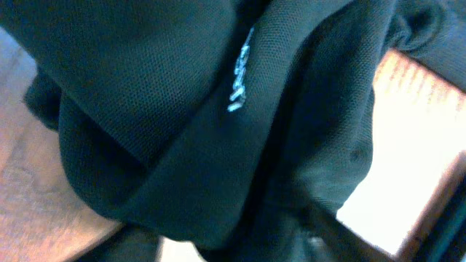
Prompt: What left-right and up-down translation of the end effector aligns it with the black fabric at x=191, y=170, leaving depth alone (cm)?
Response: 1.2 centimeters to the left, 2.8 centimeters up

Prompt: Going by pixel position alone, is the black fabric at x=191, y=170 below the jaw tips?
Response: no

